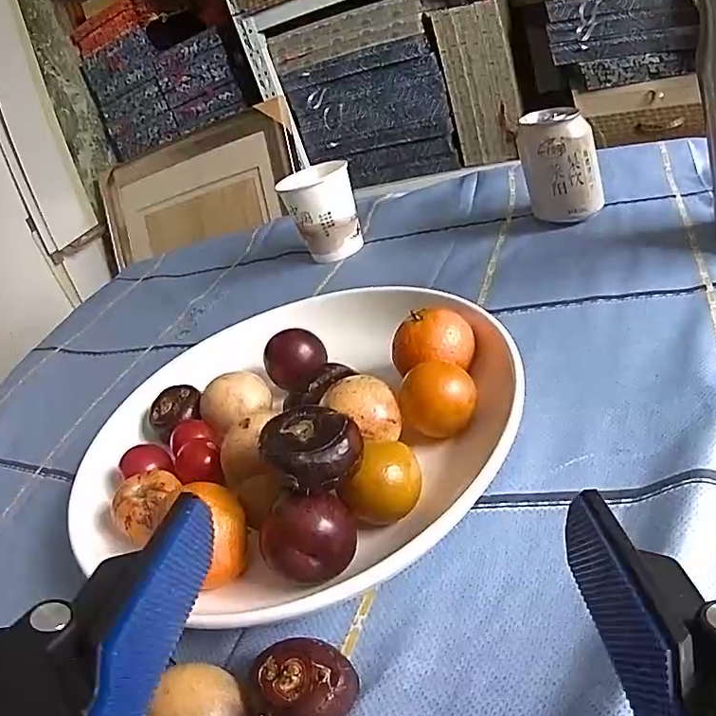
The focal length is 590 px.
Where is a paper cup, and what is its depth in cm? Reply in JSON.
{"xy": [322, 210], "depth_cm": 52.9}
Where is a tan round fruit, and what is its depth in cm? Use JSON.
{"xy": [195, 703], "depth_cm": 17.4}
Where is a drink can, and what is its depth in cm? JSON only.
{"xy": [561, 164], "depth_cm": 44.0}
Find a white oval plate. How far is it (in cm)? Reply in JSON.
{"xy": [483, 461], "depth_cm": 23.9}
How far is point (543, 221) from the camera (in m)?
0.492
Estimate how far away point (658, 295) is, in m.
0.345
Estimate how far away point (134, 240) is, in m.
1.552
